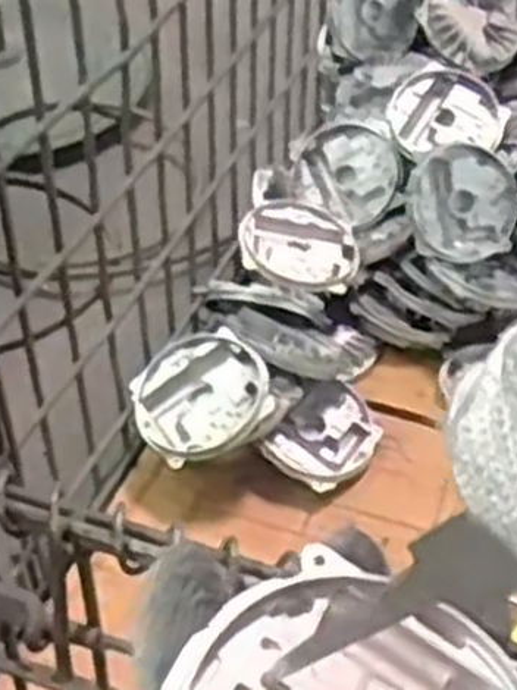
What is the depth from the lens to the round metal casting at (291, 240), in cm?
106.0
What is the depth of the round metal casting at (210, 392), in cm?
93.9
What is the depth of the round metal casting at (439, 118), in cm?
113.3
